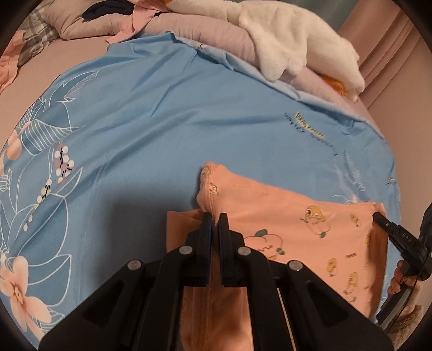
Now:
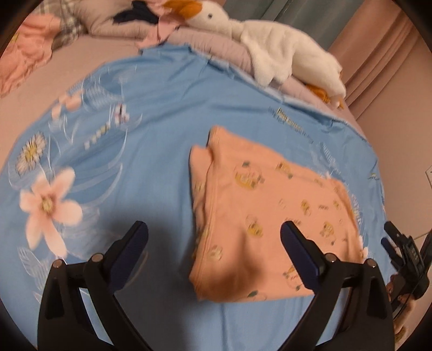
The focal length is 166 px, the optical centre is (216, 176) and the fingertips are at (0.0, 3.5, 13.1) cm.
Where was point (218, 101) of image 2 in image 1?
[210, 114]
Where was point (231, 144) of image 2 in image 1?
[235, 192]
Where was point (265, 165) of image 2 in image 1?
[288, 218]
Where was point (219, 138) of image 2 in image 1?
[216, 185]
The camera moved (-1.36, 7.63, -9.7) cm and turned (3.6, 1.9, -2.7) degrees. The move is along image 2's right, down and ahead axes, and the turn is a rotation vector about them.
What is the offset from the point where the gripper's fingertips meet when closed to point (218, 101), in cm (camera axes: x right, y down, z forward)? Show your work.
Match in image 1: (210, 114)
Lens distortion: too large to triangulate
Estimated depth ≈ 28.8 cm
Right of the camera ≈ 0.2 cm
Down from the camera ≈ -13.9 cm
From the fingertips = (right, down, depth) − fingertips = (0.2, -13.9, 28.8) − (0.0, 3.5, 13.1) = (0.2, -17.4, 15.7) cm
Is that point where the fingertips would close? no
